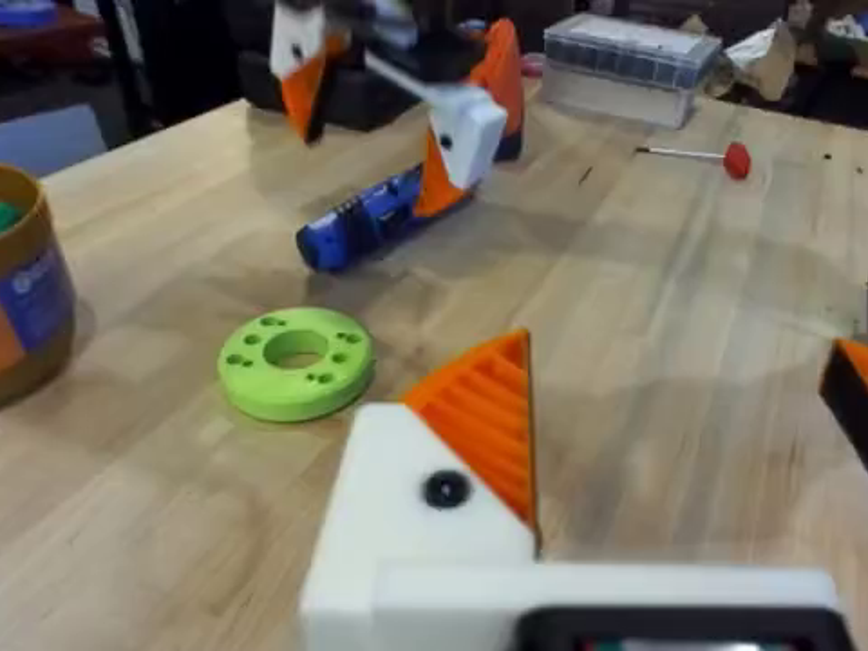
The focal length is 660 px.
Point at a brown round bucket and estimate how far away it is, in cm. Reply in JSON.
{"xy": [11, 290], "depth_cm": 34.1}
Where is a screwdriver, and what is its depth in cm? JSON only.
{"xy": [735, 161], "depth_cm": 70.5}
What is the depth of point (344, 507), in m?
0.140
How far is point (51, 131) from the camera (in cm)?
133.9
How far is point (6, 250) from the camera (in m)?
0.332
